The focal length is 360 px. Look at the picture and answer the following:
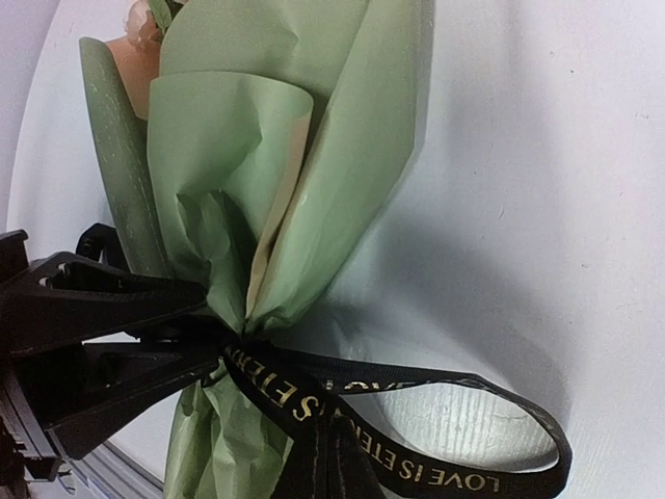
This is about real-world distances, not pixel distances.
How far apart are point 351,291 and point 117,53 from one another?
21.6cm

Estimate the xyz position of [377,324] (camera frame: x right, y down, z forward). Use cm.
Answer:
(2.5, 3.6, 17.0)

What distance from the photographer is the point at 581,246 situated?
12.9 centimetres

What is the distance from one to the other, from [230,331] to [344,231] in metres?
0.068

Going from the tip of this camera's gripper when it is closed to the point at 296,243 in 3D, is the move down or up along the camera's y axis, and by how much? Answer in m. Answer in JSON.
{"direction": "up", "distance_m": 0.054}

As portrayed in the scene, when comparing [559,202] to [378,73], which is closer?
[378,73]

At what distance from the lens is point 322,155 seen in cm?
12.2

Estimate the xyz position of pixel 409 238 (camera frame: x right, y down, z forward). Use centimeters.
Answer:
(4.0, -0.5, 16.4)

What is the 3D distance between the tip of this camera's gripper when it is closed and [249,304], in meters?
0.067

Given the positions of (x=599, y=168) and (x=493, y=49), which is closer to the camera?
(x=599, y=168)

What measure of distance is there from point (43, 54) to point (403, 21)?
692 millimetres

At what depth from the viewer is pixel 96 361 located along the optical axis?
13.3cm

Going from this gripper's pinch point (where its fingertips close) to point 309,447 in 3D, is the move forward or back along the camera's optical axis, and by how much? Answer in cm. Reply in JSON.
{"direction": "back", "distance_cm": 1.9}

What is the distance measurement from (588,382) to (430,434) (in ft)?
0.263

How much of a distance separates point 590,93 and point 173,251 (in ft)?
0.670

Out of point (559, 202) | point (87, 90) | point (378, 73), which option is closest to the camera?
point (378, 73)

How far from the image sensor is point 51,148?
360 millimetres

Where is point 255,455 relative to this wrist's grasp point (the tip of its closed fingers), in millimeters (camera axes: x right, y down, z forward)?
(-33, 38, 42)

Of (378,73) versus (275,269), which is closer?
(378,73)

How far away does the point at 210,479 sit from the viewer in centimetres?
14.8

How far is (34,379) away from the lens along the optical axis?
98 millimetres

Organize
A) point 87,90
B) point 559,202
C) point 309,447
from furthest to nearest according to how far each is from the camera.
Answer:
point 87,90, point 559,202, point 309,447

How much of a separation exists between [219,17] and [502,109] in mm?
137

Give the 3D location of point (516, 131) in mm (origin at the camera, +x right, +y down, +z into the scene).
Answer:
(87, -54, 141)

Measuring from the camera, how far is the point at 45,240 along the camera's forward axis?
35.5cm

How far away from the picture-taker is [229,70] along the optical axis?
141 millimetres

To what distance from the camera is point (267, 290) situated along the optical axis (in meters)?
0.141
